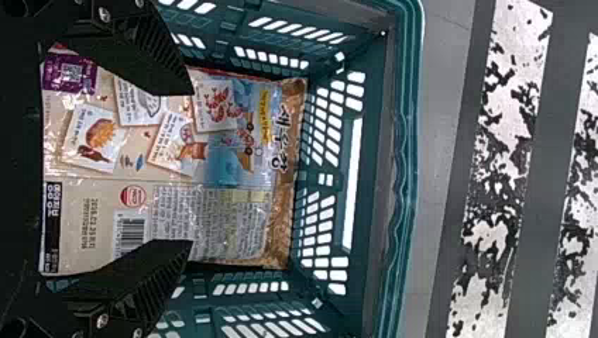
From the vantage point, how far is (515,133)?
1.51 meters

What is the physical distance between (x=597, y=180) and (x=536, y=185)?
52.5 cm

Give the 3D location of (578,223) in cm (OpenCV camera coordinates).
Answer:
(158.6, 31.7, 171.9)

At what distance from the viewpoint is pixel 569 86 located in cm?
164.1

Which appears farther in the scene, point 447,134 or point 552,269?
point 552,269

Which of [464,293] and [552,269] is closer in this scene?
[464,293]

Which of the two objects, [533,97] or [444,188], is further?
[533,97]

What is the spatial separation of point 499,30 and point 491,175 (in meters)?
0.69

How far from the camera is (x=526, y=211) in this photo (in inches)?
61.42

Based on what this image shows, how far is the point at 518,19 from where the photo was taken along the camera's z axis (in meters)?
1.49

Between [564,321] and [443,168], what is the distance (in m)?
1.27

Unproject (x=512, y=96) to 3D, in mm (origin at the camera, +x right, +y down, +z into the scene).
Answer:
(1049, -351, 1490)

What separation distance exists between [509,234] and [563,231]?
43.2 cm

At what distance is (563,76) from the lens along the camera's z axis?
1.62 metres

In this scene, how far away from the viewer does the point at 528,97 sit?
1.53 metres

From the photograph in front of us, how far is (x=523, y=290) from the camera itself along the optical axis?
1.58m

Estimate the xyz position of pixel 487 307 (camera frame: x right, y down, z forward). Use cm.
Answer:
(92.2, 68.9, 148.5)

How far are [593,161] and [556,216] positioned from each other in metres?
0.43

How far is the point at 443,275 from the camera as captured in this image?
4.516 ft

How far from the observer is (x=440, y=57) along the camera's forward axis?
51.82 inches

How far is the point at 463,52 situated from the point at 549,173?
85.0 cm
